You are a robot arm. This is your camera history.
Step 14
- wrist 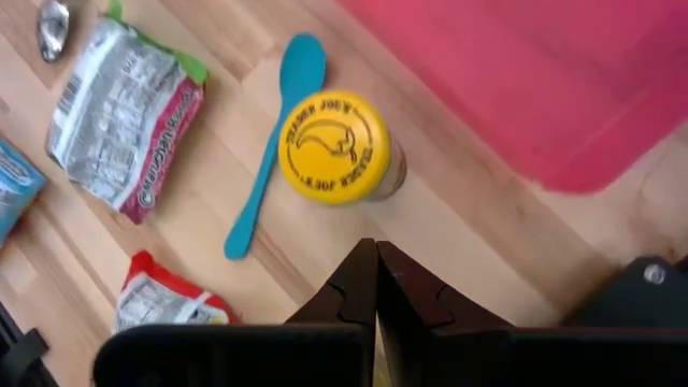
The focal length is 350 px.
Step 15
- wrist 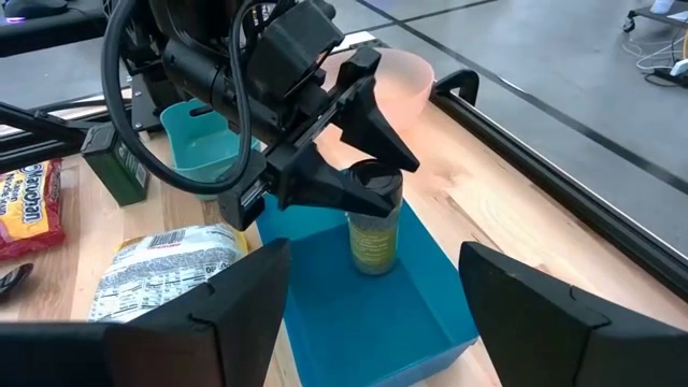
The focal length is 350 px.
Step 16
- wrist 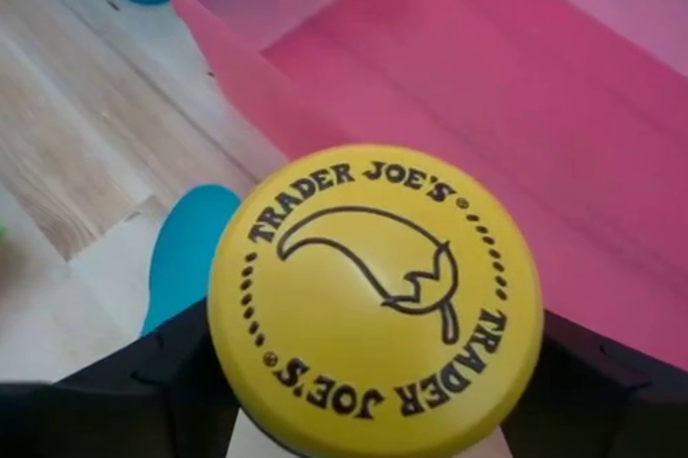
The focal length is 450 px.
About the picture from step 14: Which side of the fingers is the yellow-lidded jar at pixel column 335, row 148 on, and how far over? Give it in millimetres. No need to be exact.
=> Approximately 15 mm left.
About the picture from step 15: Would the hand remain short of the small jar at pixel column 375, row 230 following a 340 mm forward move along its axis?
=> no
